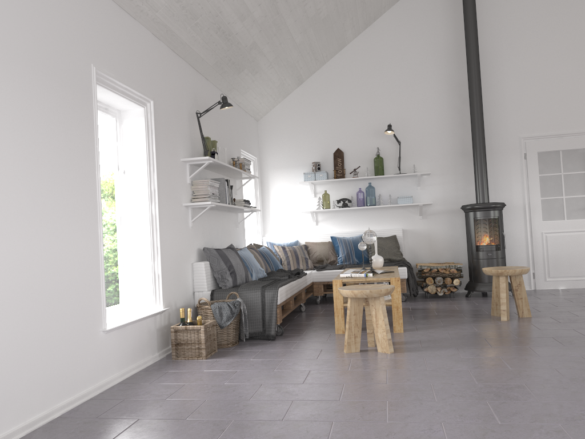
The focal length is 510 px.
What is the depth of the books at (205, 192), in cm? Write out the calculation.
Endpoints: (192, 192), (218, 193)
True size ≈ 25.4 cm
Apparent size = √((218 − 192)² + (193 − 192)²) = 26 px
Depth = focal length × true size ÷ apparent size = 510 × 25.4 ÷ 26 = 498.2 cm
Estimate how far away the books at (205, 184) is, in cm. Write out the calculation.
Endpoints: (192, 183), (219, 185)
True size ≈ 25.9 cm
Apparent size = √((219 − 192)² + (185 − 183)²) = 27 px
Depth = focal length × true size ÷ apparent size = 510 × 25.9 ÷ 27 = 489.2 cm
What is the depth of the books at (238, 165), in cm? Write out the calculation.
Endpoints: (232, 164), (250, 166)
True size ≈ 21.8 cm
Apparent size = √((250 − 232)² + (166 − 164)²) = 18 px
Depth = focal length × true size ÷ apparent size = 510 × 21.8 ÷ 18 = 617.7 cm
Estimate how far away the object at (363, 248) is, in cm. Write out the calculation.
Endpoints: (360, 242), (364, 269)
True size ≈ 30.9 cm
Apparent size = √((364 − 360)² + (269 − 242)²) = 27 px
Depth = focal length × true size ÷ apparent size = 510 × 30.9 ÷ 27 = 583.7 cm
